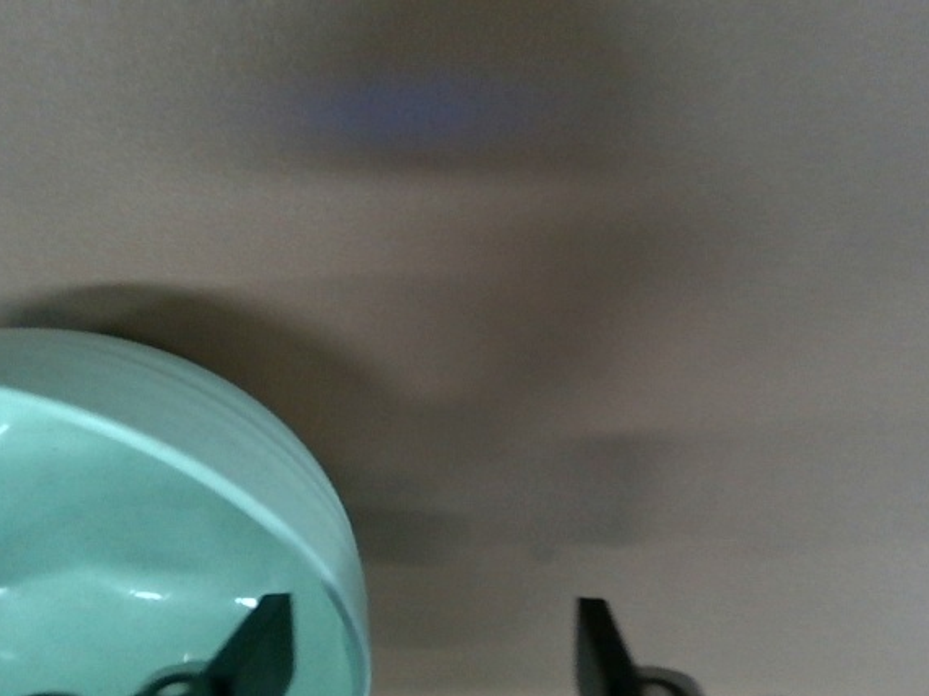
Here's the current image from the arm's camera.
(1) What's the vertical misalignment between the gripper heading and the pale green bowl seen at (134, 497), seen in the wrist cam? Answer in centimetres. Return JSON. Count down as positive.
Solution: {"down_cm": -3.2}
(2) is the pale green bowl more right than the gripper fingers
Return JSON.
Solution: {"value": false}
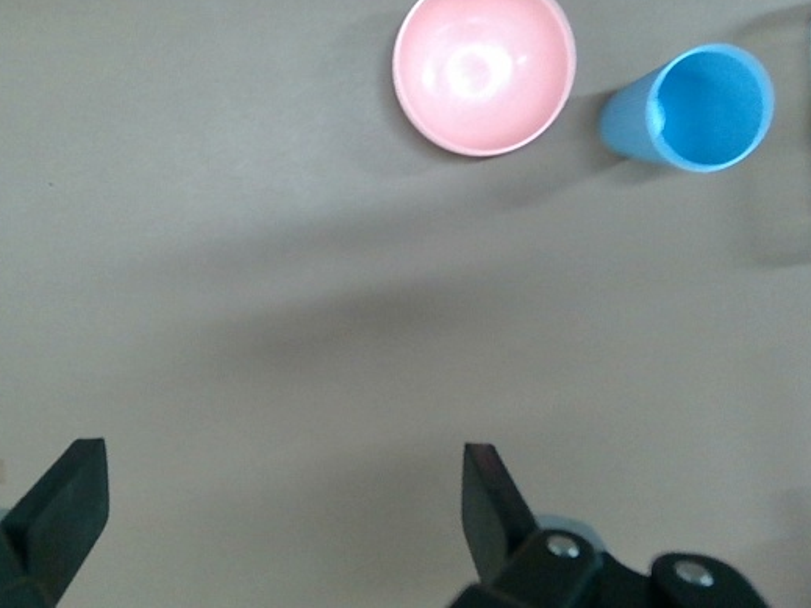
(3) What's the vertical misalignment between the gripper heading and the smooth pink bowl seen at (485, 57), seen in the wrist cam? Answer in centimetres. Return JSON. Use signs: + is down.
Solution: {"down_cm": -16.5}
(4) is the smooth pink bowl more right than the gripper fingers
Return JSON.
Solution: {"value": true}
